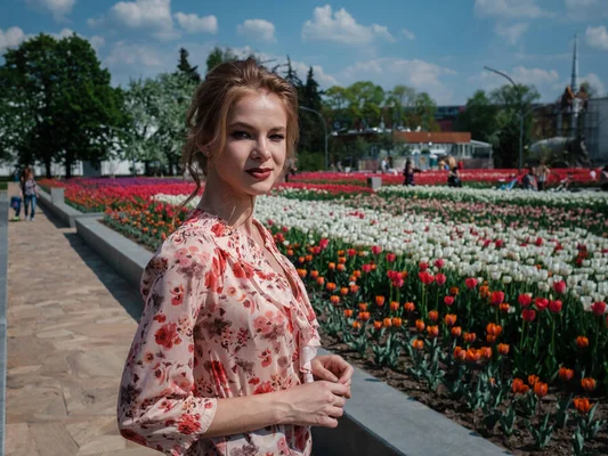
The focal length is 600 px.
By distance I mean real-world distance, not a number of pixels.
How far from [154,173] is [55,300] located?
43561mm

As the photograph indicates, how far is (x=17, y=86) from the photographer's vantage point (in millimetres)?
49036

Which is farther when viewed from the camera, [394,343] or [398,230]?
[398,230]

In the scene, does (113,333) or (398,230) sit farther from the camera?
(398,230)

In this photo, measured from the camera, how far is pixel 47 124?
47527 mm

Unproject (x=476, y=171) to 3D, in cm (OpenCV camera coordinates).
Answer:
(1088, -357, 3778)

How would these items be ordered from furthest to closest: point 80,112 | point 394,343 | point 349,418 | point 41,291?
1. point 80,112
2. point 41,291
3. point 394,343
4. point 349,418

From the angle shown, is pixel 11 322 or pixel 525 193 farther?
pixel 525 193

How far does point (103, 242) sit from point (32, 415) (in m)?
6.20

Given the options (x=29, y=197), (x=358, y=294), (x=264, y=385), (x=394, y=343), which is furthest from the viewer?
(x=29, y=197)

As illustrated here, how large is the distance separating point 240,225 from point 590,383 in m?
2.30

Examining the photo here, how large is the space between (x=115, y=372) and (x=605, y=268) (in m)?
4.59

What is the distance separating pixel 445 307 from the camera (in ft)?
15.8

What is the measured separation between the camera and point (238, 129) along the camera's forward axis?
142 centimetres

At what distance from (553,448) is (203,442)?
2078 millimetres

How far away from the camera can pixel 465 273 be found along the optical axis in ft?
17.8

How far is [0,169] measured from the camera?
2590 inches

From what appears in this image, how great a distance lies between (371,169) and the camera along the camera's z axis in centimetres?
5848

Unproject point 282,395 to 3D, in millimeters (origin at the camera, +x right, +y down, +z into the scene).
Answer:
(-49, 381, 1364)

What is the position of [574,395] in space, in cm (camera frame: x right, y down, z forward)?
(159, 98, 352)

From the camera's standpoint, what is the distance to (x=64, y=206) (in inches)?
729

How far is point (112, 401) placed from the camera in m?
4.21

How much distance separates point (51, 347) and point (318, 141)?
205 feet
